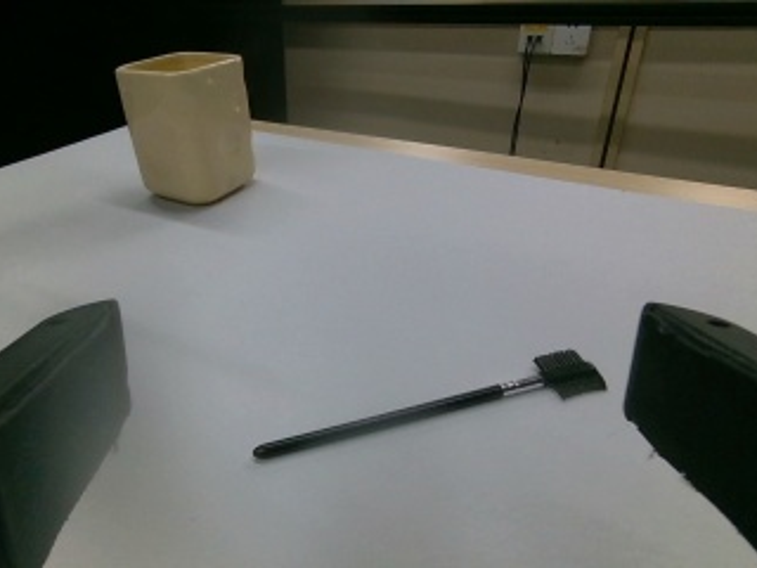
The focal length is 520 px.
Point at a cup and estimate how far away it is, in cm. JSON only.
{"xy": [183, 95], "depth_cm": 38.6}
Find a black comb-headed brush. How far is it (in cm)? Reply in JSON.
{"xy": [566, 372], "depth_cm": 24.1}
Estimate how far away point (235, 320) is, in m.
0.30
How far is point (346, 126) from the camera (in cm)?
177.1
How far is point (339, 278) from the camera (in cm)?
33.3
